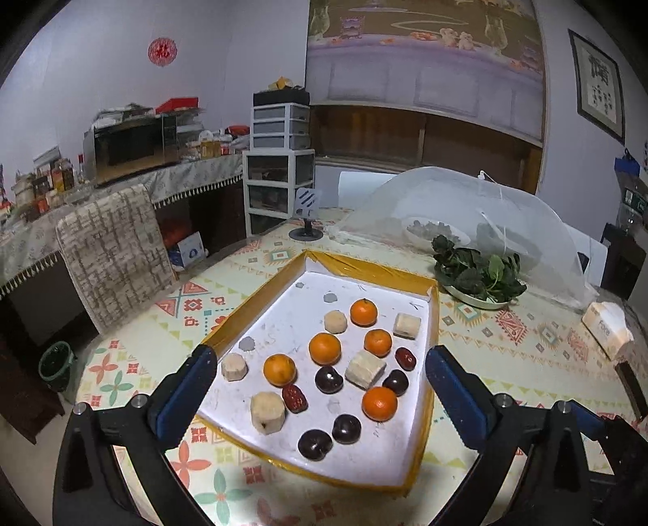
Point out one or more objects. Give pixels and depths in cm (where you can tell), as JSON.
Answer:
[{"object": "covered chair", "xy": [118, 254], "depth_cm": 64.3}, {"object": "mesh food cover", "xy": [465, 214]}, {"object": "phone stand", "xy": [306, 211], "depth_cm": 55.0}]

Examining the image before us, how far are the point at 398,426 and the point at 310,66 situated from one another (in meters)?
1.85

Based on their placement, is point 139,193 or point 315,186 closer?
point 139,193

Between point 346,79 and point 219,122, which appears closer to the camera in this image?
point 346,79

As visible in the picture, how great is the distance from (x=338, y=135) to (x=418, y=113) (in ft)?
1.92

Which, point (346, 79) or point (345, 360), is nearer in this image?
point (345, 360)

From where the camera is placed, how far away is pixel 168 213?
4.576ft

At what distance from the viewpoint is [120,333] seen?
0.27m

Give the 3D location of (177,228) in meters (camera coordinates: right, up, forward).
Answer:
(-0.901, 0.292, 1.355)

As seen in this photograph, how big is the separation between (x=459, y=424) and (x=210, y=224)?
2040mm

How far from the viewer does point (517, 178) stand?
1117 mm

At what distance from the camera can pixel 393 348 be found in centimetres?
29.3

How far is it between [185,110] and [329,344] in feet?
5.59

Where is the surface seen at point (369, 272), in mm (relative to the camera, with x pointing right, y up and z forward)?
(78, 3, 403)

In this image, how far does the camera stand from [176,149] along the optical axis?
106.2 cm

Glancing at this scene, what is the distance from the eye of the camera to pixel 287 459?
0.17m

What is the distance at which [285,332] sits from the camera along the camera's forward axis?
313 mm

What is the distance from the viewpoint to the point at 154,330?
292mm
